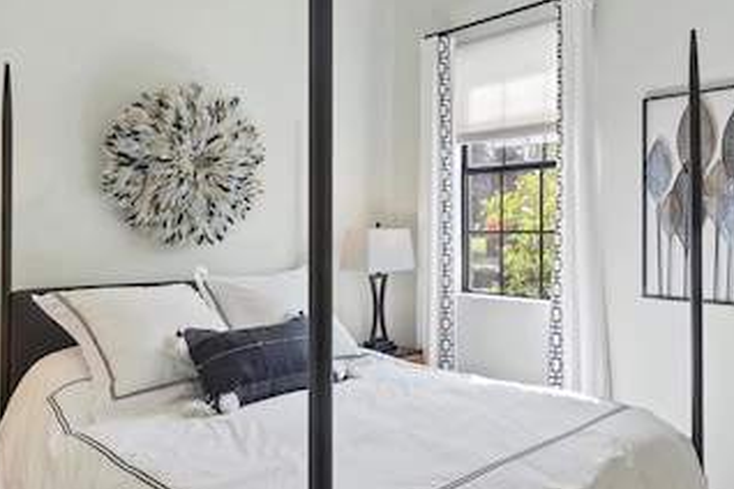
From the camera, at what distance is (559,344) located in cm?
343

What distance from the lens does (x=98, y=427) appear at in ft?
7.31

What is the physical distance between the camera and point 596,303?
3.29 meters

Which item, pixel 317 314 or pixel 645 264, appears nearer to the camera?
pixel 317 314

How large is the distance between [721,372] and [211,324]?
7.48ft

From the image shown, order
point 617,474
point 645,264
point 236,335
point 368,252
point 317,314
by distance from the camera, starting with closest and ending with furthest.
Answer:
point 317,314
point 617,474
point 236,335
point 645,264
point 368,252

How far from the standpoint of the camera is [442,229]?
4.09 m

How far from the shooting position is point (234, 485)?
1.70m

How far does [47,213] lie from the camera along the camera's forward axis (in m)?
3.07

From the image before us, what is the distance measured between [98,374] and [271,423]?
80 cm

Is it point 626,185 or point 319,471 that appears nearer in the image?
point 319,471

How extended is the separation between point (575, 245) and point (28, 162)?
102 inches

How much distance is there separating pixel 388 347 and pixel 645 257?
1588 millimetres

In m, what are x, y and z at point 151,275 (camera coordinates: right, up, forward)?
(-1.07, -0.15, 3.42)

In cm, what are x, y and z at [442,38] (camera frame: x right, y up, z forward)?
(47, 128, 406)

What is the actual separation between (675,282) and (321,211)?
2515mm

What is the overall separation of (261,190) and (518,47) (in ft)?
5.49

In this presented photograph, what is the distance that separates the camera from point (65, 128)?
3126 mm

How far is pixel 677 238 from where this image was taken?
118 inches

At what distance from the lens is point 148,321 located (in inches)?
107

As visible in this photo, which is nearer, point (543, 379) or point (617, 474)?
point (617, 474)

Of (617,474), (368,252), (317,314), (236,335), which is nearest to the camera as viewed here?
(317,314)

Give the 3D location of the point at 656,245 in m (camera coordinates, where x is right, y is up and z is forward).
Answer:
(1.39, 0.00, 3.09)
